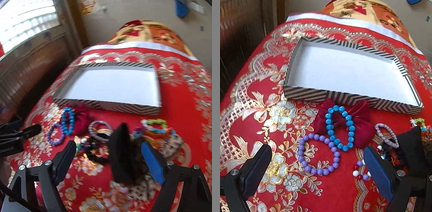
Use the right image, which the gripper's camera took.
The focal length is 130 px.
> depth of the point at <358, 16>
18.7in
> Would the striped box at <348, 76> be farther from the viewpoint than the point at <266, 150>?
yes
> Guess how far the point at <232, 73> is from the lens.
15.3in
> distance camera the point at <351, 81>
11.7in
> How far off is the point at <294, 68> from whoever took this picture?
11.0in
